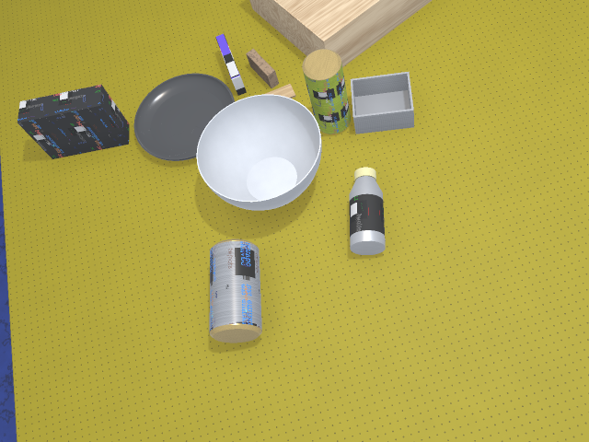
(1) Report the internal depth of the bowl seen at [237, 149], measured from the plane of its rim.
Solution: Around 3 in.
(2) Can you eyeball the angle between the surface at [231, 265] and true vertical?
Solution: Around 83°.
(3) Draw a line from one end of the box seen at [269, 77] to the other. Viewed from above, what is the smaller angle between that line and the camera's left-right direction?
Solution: Around 54°.
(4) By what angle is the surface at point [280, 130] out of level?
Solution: Around 56°.
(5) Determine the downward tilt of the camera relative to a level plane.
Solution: Around 61°.
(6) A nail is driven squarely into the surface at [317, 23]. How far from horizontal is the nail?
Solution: Around 90°.
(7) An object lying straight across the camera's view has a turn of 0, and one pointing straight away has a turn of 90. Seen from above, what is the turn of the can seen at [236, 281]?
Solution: Around 86°.
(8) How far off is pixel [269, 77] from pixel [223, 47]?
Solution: Around 4 in.
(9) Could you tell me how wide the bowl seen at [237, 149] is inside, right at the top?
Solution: Around 7 in.
